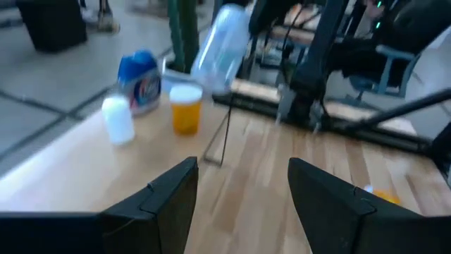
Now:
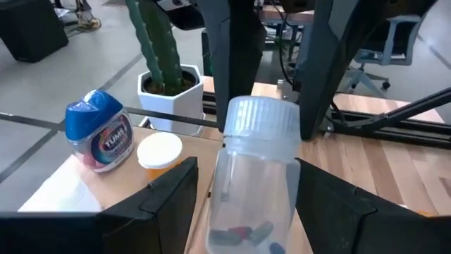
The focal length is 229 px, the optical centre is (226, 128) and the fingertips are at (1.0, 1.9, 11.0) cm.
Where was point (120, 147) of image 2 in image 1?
[151, 98]
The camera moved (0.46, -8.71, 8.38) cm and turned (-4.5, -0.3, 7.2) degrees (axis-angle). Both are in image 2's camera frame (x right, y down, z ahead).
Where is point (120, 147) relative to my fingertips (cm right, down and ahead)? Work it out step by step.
In image 1: (151, 98)
Lens distortion: small
Corrected for the turn = (151, 98) rotated by (4.5, 0.3, -7.2) degrees = (147, 89)
Parallax in y = 89 - 147 = -58 px
Pixels from centre = 89 - 128 = -39 px
Depth = (focal length * move down - pixels from centre * move ahead) / parallax = (229 * (-8.71) - (-39) * 8.38) / (-58) = (-1994.59 - (-326.82)) / (-58) = -1667.77 / (-58) = 28.8 cm
Right of the camera = (x - centre x) * depth / focal length = (120 - 226) * 28.8 / 229 = -13.3 cm
Down from the camera = (y - centre y) * depth / focal length = (147 - 128) * 28.8 / 229 = 2.4 cm
Offset = (right, down, depth) - fingertips = (-13.3, 2.4, 28.8) - (1.0, 1.9, 11.0) = (-14.3, 0.5, 17.8) cm
If I closed now, would that point be between the fingertips? no
